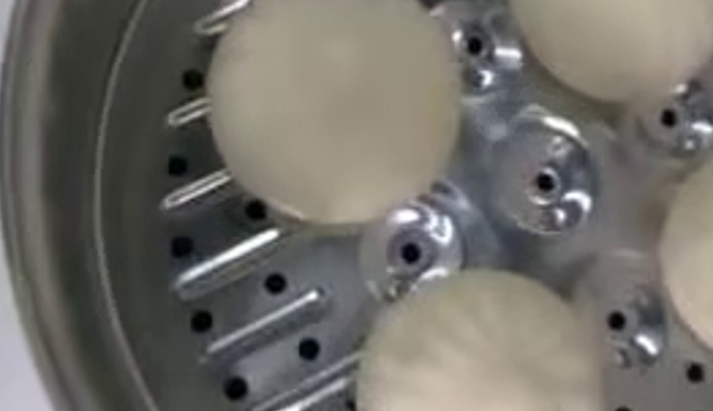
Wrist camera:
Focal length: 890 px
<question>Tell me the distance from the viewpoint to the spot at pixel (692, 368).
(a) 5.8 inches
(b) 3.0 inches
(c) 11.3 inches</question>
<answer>c</answer>
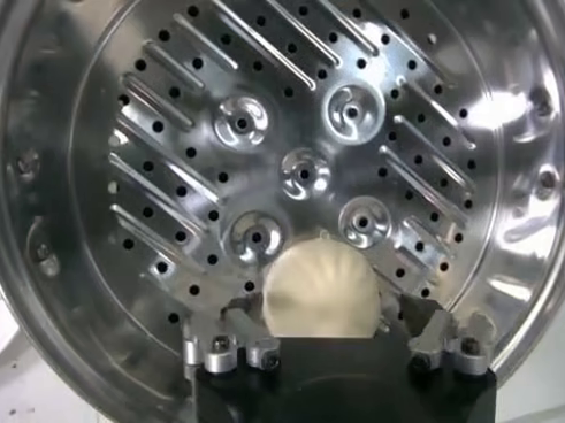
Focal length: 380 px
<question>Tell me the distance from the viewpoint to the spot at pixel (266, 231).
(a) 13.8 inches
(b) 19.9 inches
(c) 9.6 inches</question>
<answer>c</answer>
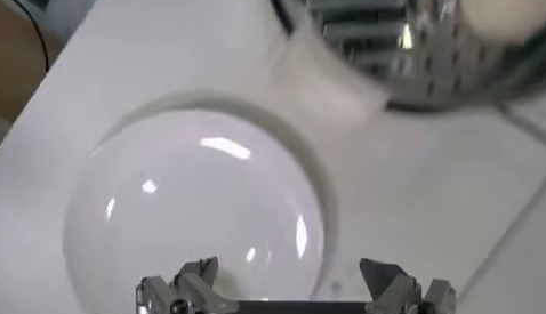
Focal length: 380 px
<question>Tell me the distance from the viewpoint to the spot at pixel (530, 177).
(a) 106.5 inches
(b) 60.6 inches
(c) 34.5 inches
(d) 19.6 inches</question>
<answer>d</answer>
